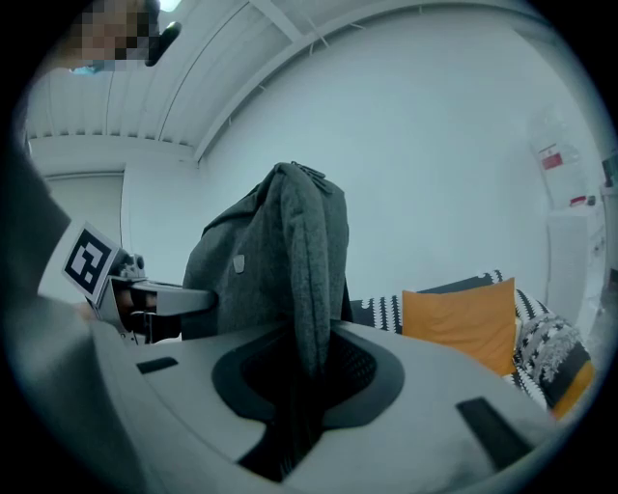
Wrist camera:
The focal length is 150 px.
What's nearer the camera in this picture, pixel x=218, y=175 or pixel x=328, y=124? -> pixel x=328, y=124
Estimate the extra distance from the camera to pixel x=182, y=192 compared with pixel x=435, y=264. Report lengths in cm. -> 81.3cm
depth of pixel x=408, y=295
Report lengths in cm. -> 63.2cm
what's the real distance pixel x=379, y=124 to pixel x=218, y=175
Report lengths in cm. -> 173.9cm
what is distance of pixel x=210, y=139 to the camera
Report lengths in cm. -> 136.4cm
how far away is pixel x=379, y=124 from the camera in this shot
Report lengths in cm. -> 66.1cm
Distance, pixel x=328, y=124 to pixel x=182, y=192? Report lengths in cm. -> 186.7cm
